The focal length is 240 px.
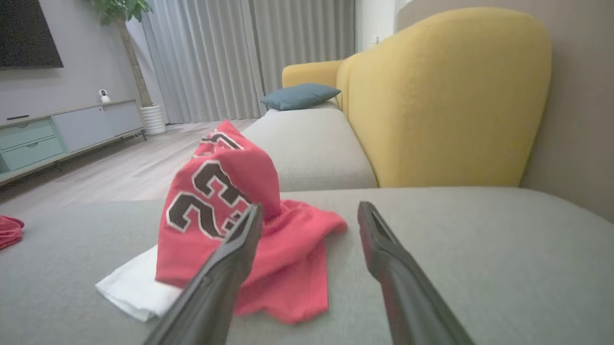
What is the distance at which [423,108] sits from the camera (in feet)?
1.55

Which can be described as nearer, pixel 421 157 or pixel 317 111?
pixel 421 157

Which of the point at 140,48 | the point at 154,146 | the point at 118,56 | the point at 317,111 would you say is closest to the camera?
the point at 317,111

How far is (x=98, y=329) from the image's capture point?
212 millimetres

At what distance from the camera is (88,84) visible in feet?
8.08

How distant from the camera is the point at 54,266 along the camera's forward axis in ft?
0.98

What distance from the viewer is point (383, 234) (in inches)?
3.65

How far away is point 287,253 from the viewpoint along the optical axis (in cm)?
21.6

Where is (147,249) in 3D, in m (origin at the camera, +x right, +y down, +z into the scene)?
(-0.214, 0.078, 0.313)

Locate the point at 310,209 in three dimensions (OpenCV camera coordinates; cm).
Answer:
(0.4, 2.3, 29.9)

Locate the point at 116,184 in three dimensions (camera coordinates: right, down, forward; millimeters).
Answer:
(-1326, -46, 1611)

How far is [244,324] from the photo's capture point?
0.21 meters

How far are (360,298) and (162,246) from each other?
0.600ft

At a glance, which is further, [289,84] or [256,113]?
[256,113]

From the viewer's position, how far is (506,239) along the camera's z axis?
283mm

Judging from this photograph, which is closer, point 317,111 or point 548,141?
point 548,141

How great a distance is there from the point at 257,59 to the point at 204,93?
3.220ft

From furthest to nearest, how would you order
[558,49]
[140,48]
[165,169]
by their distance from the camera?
1. [140,48]
2. [165,169]
3. [558,49]

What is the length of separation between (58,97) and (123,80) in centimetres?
90.2

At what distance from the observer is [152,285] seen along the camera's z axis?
246mm

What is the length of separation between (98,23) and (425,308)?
13.109 ft

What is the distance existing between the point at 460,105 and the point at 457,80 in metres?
0.05

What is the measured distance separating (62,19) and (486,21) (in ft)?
11.61
